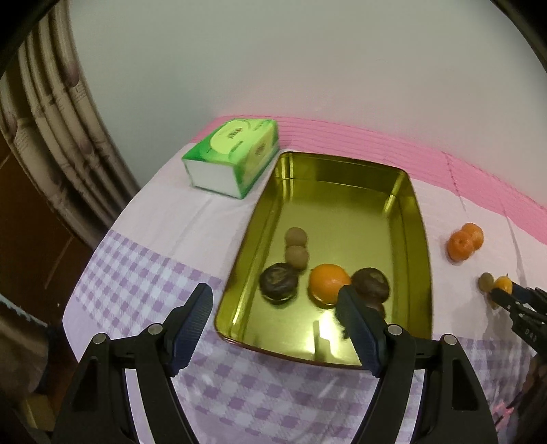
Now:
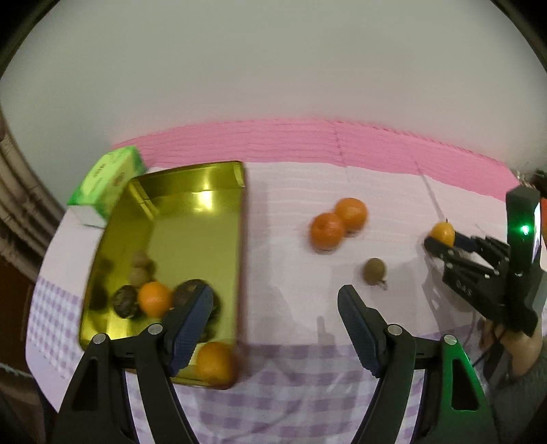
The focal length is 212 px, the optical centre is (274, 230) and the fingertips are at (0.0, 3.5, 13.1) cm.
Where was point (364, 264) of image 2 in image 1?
[479, 277]
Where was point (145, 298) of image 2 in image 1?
[323, 279]
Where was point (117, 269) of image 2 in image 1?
[257, 244]
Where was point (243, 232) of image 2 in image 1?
[420, 233]
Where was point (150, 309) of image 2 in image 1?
[327, 292]
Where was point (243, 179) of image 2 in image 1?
[404, 187]
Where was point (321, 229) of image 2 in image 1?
[460, 243]
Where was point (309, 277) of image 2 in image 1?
[446, 281]
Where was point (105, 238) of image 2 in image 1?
[259, 207]
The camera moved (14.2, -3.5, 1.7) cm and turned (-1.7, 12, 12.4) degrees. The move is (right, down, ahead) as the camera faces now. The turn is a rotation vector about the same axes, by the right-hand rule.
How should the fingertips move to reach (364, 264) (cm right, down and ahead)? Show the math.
Same point in image 1: (479, 277)
Lens distortion: too large to triangulate
Depth ≈ 22.3 cm
Right of the camera ≈ 10.2 cm
Down from the camera ≈ 3.9 cm
Offset = (right, down, depth) − fingertips = (10.2, 3.9, 22.3) − (0.0, 3.5, 13.1) = (10.2, 0.4, 9.2) cm
Is that point where the fingertips would close? no
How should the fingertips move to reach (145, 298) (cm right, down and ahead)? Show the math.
Same point in image 1: (323, 279)
Lens distortion: too large to triangulate
Depth ≈ 17.4 cm
Right of the camera ≈ -12.8 cm
Down from the camera ≈ 6.8 cm
Offset = (right, down, depth) − fingertips = (-12.8, 6.8, 17.4) − (0.0, 3.5, 13.1) = (-12.8, 3.3, 4.3) cm
Is that point where the fingertips would close? no
